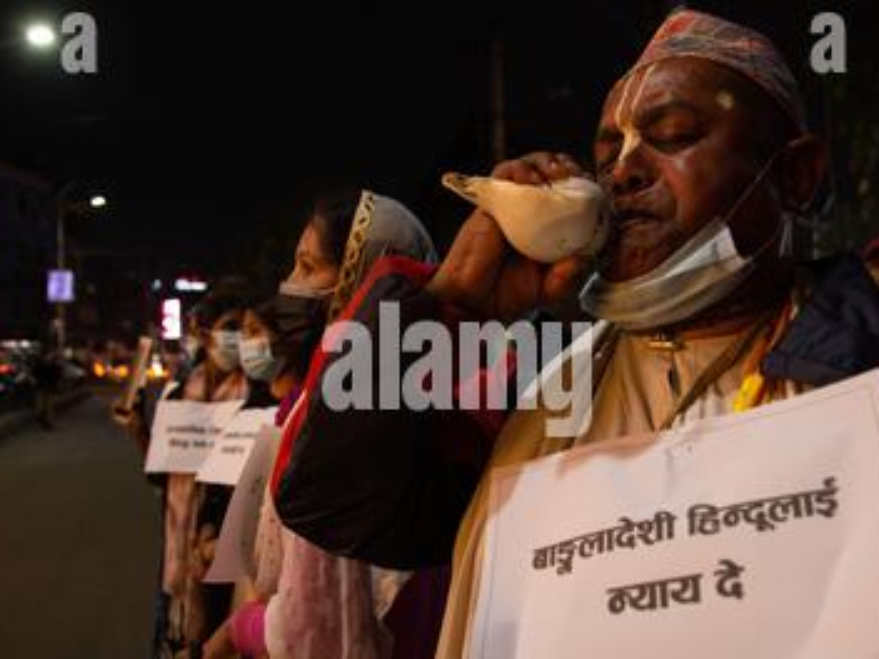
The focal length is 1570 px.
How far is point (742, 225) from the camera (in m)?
1.556
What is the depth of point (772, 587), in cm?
132.0
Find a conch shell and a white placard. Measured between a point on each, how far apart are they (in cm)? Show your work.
Conch shell: at (543, 213), depth ≈ 144.2 cm
White placard: at (690, 572), depth ≈ 135.2 cm
Difference in the image plane ≈ 34.3 cm
Depth difference = 144.2 - 135.2 = 9.0 cm
Total distance = √(difference in the image plane² + depth difference²) = √(34.3² + 9.0²) = 35.5 cm
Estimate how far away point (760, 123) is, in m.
1.573
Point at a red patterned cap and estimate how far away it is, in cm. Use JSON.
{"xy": [727, 53], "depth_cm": 156.4}
